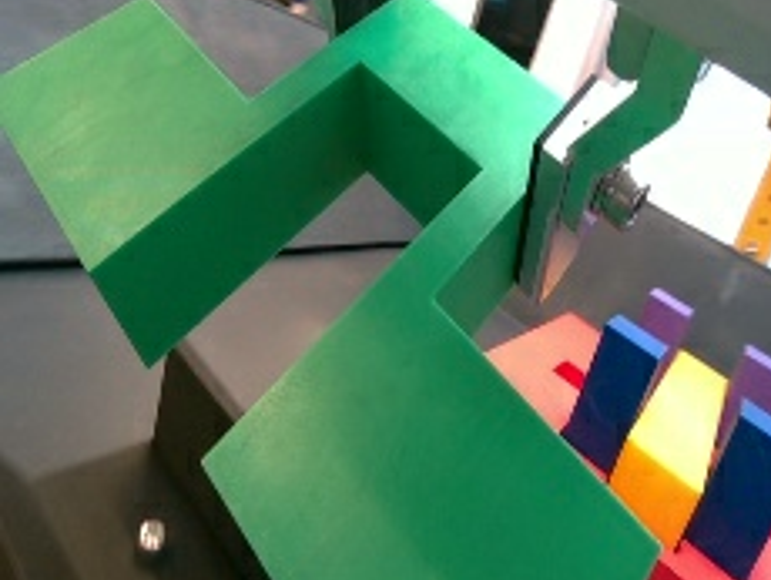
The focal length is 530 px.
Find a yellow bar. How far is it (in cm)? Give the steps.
Position in the image: (662, 467)
Edge pixels: (636, 429), (708, 465)
Apparent size = √((708 − 636)² + (465 − 429)²) = 80 px
True size ≈ 3.9 cm
Distance from the camera = focal length × true size ÷ apparent size = 530 × 3.9 ÷ 80 = 25.8 cm
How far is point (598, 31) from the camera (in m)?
0.600
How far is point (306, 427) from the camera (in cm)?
8.8
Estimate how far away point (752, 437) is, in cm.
24.5
